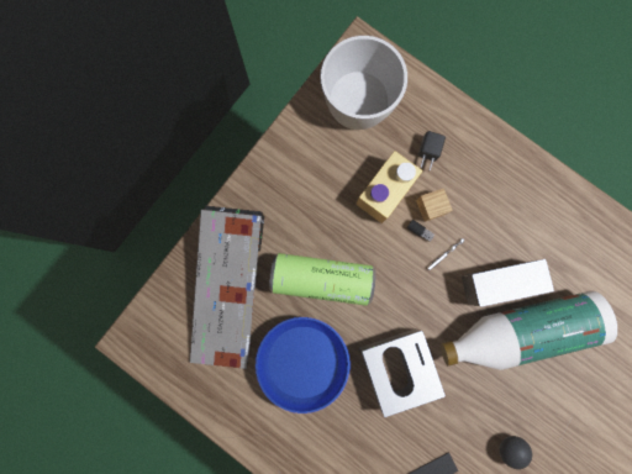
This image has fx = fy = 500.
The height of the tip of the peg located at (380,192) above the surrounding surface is 1.3 cm.
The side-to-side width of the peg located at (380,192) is 2.3 cm.
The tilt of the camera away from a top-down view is 6 degrees.
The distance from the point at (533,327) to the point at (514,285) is 5.6 cm.
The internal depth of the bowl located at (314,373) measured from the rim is 2.5 cm.
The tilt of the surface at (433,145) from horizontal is 0 degrees.
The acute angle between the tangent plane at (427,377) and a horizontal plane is 0 degrees.
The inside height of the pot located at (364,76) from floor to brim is 7.4 cm.
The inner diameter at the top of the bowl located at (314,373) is 11.6 cm.
